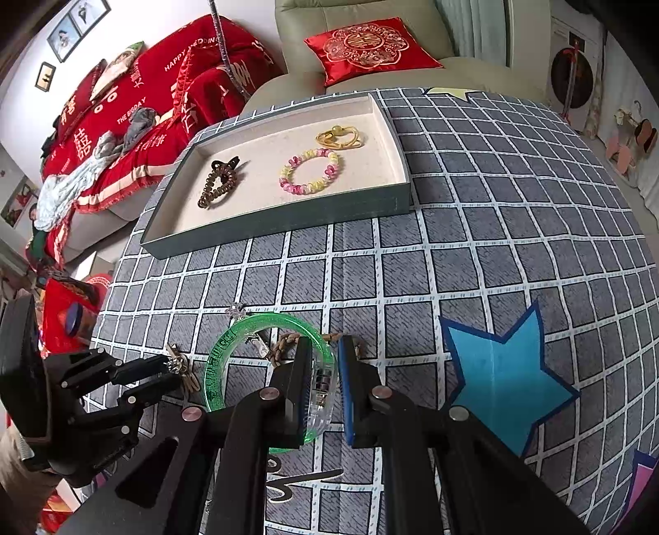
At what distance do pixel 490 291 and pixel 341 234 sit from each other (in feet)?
0.422

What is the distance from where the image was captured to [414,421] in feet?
0.208

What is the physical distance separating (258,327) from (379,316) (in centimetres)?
8.2

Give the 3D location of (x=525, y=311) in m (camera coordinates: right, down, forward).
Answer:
(0.149, 0.022, 0.141)

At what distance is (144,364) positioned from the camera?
0.563ft

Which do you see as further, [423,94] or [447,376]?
[423,94]

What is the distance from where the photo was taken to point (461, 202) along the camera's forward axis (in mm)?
196

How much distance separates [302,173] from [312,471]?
273mm

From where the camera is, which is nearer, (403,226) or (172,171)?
(403,226)

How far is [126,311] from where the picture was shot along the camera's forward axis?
24.8 cm

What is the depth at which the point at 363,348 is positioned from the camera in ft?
0.537

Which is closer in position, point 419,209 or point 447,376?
point 447,376

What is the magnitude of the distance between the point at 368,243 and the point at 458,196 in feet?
0.331

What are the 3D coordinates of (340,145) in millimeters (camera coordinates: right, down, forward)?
(21, -155, 259)

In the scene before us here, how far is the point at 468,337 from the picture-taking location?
0.147 meters

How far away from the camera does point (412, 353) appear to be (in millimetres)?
153

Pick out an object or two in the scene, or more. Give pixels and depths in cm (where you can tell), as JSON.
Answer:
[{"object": "green bangle", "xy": [214, 366]}, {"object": "tray", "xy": [288, 222], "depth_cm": 21.6}]

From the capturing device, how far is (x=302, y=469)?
133 mm
